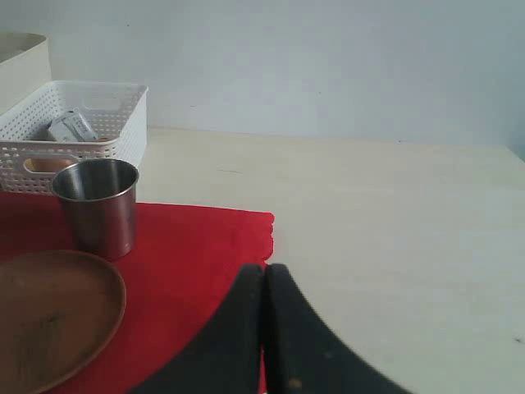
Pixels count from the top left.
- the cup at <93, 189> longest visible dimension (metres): 0.093
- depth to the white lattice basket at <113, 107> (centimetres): 62.6
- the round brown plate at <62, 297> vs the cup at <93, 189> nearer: round brown plate
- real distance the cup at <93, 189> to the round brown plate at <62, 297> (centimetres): 11.4
